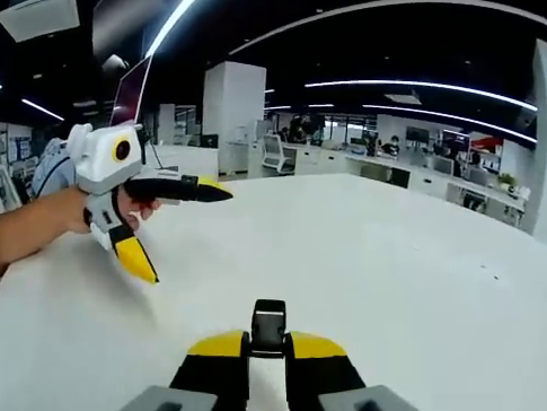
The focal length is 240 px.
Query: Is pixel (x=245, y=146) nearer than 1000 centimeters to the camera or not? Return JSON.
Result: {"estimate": true}
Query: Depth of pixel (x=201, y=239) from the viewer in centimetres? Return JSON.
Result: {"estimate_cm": 32.0}
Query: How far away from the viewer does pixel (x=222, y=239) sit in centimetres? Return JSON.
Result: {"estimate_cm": 32.7}
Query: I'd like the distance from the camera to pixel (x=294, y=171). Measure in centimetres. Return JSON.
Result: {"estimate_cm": 336.8}
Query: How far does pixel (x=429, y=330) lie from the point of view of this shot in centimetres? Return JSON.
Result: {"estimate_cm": 16.0}
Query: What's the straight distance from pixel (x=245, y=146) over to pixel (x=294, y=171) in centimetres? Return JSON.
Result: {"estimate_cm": 166.5}
